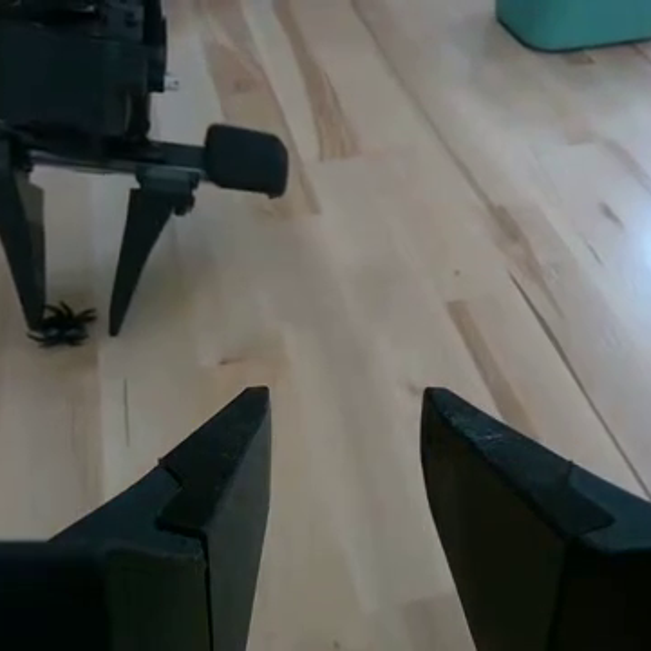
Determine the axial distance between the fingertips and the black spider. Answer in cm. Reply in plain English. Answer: Estimated 17.9 cm.
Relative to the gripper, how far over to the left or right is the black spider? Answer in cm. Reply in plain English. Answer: Approximately 12.9 cm left.
